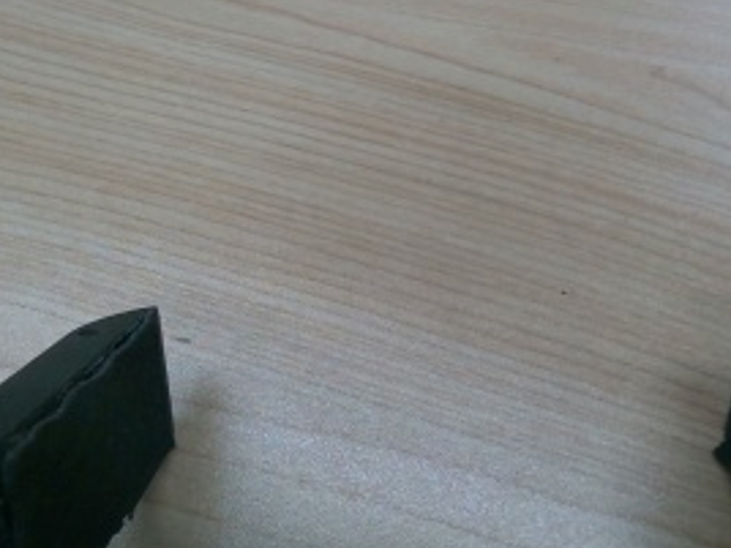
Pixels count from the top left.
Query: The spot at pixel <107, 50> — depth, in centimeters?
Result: Estimated at 14.1 cm.
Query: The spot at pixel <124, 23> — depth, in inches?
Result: The spot at pixel <124, 23> sits about 5.7 in away.
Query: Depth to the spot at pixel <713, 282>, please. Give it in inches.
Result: Maybe 4.1 in.
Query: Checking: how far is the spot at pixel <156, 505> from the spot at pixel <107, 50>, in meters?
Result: Close to 0.104 m.
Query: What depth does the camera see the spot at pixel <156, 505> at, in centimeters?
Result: About 9.2 cm from the camera.
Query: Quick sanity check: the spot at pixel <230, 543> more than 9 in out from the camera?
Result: No
